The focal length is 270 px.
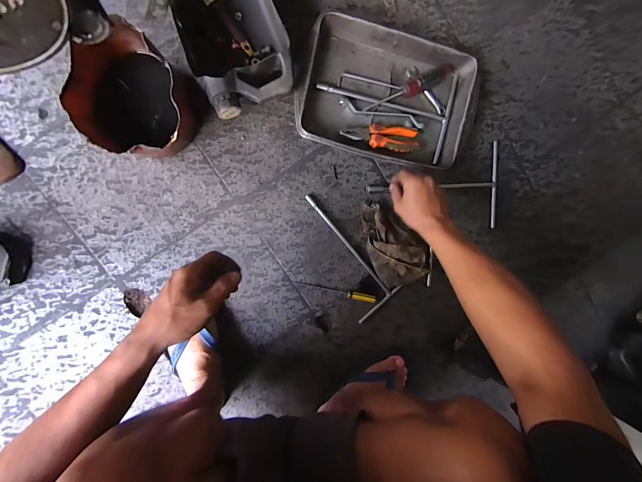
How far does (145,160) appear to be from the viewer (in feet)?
1.768

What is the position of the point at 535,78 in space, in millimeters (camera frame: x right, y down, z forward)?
(482, -366, 611)

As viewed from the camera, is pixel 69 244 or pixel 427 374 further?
pixel 427 374

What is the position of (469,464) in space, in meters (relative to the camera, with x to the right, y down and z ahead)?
(0.133, 0.199, 0.243)

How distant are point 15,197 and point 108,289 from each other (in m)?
0.236

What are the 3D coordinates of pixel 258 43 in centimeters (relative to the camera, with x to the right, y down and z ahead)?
(-12.3, -39.1, 53.8)

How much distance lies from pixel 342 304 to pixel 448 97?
1.670 ft

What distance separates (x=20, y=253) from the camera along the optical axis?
20.27 inches

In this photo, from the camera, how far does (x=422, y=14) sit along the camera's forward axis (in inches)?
22.60

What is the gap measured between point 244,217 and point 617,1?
3.174ft

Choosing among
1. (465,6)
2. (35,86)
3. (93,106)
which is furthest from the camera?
(465,6)

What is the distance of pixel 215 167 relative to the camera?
555 mm

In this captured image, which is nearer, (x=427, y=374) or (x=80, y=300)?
(x=80, y=300)

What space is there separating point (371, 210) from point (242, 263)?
0.981ft

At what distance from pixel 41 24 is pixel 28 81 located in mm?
479

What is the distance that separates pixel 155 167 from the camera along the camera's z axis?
1.780 feet

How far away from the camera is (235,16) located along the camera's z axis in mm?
528

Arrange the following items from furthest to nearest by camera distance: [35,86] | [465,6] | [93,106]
[465,6] → [35,86] → [93,106]

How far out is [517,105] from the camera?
61.2 centimetres

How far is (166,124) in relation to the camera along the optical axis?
0.512 metres

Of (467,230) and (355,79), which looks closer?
(355,79)

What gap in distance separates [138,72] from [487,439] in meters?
0.693

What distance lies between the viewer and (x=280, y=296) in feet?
1.964
